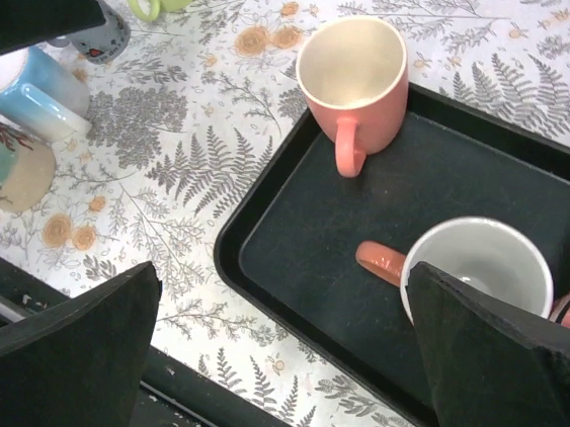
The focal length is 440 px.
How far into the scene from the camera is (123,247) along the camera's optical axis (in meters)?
0.45

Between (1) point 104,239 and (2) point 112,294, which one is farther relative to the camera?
(1) point 104,239

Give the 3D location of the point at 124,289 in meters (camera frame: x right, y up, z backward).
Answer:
(-0.043, -0.021, -0.118)

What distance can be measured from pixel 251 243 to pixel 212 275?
0.05 meters

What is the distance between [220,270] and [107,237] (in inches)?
6.01

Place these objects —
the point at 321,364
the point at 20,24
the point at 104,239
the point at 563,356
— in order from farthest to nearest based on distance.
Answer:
the point at 104,239 → the point at 321,364 → the point at 20,24 → the point at 563,356

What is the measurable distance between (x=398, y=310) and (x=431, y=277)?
0.24 metres

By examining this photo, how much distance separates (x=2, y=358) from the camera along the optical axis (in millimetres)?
71

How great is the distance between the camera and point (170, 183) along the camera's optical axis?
46.1 cm

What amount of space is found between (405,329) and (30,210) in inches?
17.04

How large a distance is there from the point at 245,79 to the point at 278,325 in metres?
0.27

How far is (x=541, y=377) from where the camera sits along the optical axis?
0.07 meters

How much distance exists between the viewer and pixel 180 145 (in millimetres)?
473

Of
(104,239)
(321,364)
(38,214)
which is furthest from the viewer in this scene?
(38,214)

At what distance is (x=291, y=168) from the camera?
42.1 centimetres

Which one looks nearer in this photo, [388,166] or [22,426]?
[22,426]

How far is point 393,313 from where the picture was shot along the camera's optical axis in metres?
0.36

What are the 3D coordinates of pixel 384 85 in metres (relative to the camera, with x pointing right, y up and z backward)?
(0.087, 0.112, -0.385)

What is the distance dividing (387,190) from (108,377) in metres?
0.32

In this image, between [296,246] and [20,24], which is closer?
[20,24]

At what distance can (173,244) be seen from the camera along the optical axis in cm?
43.7

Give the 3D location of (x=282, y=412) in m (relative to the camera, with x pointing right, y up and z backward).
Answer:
(-0.002, -0.164, -0.357)

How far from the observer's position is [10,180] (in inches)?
18.46
